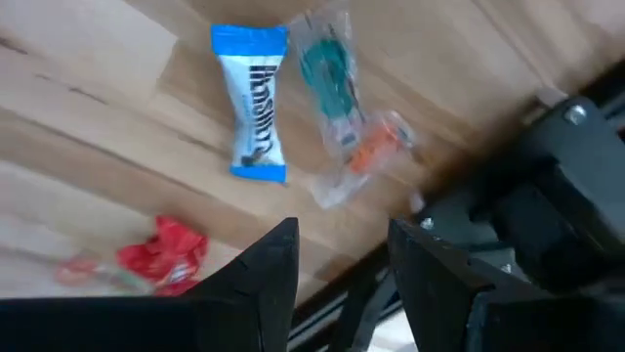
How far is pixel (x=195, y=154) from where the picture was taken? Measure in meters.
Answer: 0.199 meters
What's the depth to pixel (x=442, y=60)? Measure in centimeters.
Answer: 17.2 centimeters
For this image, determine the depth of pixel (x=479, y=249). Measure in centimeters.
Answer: 22.9 centimeters
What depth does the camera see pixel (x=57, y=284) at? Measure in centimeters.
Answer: 27.2 centimeters
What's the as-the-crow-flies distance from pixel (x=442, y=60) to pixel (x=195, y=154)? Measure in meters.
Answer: 0.156 meters
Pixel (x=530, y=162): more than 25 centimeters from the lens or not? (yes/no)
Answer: no
